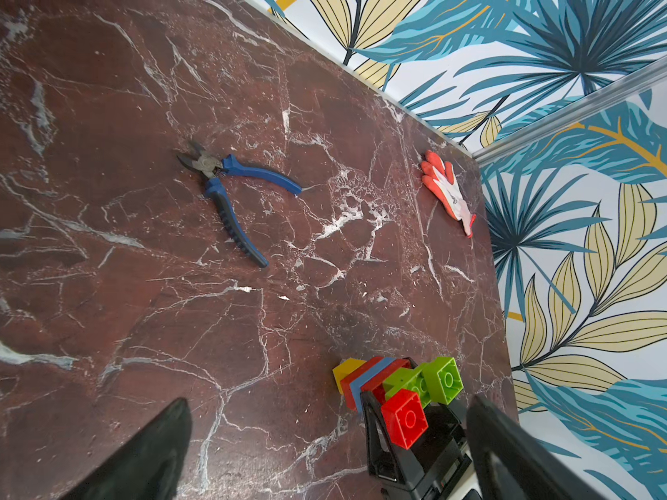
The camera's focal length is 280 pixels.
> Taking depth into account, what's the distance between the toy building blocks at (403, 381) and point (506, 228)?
roughly 68.3 cm
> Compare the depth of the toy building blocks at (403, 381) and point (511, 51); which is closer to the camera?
the toy building blocks at (403, 381)
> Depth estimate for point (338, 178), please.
roughly 46.1 cm
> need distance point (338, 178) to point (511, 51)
roughly 44.5 cm
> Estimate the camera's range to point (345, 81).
roughly 52.7 cm
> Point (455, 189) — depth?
roughly 68.9 cm
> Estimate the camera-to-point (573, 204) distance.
roughly 69.4 cm
